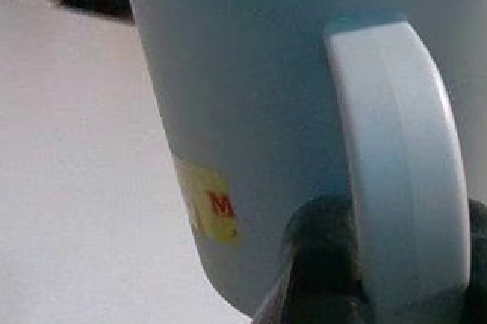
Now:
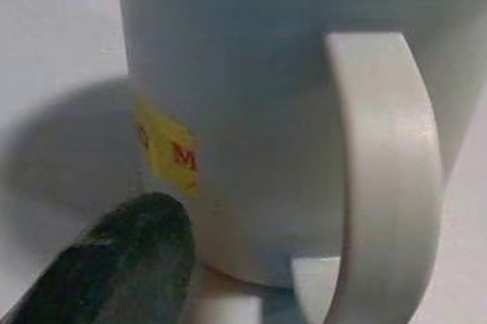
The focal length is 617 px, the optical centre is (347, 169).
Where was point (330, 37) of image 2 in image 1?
moved
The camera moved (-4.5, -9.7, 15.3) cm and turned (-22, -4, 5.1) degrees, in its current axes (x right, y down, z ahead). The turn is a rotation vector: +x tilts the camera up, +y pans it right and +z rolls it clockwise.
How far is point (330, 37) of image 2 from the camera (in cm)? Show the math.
Match in image 1: it moved, so can't triangulate
Depth: about 9.2 cm
